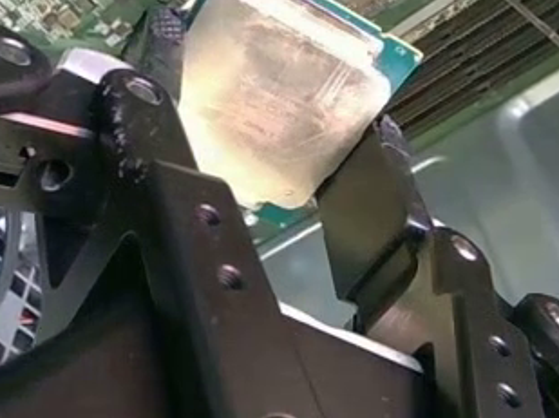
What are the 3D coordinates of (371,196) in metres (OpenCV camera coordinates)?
(0.017, -0.003, 0.140)

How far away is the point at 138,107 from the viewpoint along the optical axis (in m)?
0.106

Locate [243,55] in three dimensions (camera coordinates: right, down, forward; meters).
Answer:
(-0.007, -0.030, 0.136)

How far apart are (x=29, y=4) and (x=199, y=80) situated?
156mm

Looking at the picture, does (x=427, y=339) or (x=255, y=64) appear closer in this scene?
(x=427, y=339)

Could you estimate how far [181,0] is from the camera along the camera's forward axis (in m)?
0.264

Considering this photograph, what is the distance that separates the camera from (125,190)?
93 mm

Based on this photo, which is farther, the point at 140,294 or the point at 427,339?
the point at 427,339

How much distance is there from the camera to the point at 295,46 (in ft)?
0.444

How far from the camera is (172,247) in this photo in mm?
79

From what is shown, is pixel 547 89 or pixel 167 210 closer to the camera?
pixel 167 210

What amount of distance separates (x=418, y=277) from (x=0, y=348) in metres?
0.248

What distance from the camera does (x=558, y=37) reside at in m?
0.282

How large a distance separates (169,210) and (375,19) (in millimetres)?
207

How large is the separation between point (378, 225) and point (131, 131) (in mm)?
54

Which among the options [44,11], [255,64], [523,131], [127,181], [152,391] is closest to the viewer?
[152,391]

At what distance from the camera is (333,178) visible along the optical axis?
0.154 meters

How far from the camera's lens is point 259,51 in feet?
0.445

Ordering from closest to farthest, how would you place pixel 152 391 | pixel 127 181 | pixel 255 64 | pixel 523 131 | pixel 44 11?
pixel 152 391 < pixel 127 181 < pixel 255 64 < pixel 44 11 < pixel 523 131

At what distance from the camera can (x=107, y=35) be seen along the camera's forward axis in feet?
0.891

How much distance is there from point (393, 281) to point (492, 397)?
3.9cm

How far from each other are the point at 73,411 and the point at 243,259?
0.088 ft

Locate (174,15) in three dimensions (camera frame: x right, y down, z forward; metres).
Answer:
(-0.021, -0.038, 0.139)
